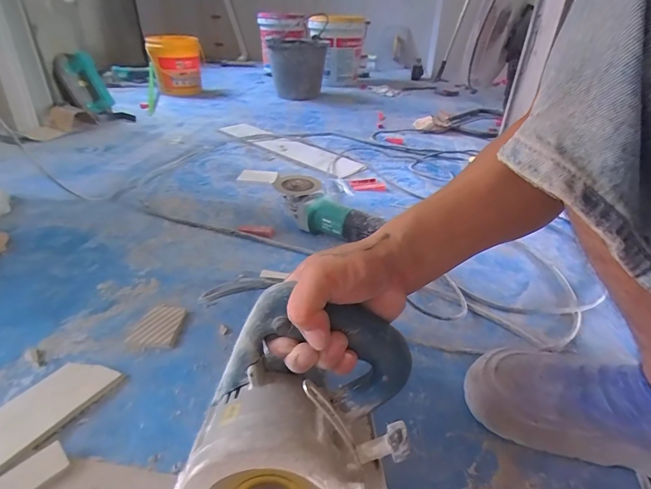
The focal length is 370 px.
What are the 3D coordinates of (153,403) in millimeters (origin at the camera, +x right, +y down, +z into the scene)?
(-199, 184, 424)

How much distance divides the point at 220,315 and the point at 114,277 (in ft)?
0.701

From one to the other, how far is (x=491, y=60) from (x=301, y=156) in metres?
0.773

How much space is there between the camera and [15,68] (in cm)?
113.4

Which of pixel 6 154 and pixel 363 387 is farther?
pixel 6 154

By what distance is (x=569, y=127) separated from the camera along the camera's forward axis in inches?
6.84

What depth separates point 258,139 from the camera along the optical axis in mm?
1166

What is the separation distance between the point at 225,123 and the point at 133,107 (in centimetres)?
41.1

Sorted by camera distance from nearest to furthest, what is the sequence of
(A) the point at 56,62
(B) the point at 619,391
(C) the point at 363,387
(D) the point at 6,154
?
(C) the point at 363,387 → (B) the point at 619,391 → (D) the point at 6,154 → (A) the point at 56,62

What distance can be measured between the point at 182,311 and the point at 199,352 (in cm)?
8.5

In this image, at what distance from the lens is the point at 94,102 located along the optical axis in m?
1.239

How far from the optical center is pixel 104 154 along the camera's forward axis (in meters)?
1.036

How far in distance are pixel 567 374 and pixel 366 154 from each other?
2.750 ft

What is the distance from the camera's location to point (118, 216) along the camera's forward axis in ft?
2.523

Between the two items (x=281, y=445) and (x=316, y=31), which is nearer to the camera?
(x=281, y=445)

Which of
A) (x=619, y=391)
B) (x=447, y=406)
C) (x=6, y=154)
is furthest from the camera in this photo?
(x=6, y=154)

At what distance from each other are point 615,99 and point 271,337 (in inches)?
9.74

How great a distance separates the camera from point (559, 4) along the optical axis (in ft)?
3.134

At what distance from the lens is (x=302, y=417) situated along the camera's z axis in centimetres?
26.5

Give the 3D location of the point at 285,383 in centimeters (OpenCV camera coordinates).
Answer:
(-3.2, 11.0, 28.9)

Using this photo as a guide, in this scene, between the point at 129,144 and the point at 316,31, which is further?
the point at 316,31

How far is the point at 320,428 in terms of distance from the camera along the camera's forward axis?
263mm

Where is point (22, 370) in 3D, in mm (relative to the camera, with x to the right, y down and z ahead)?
(-373, 155, 451)
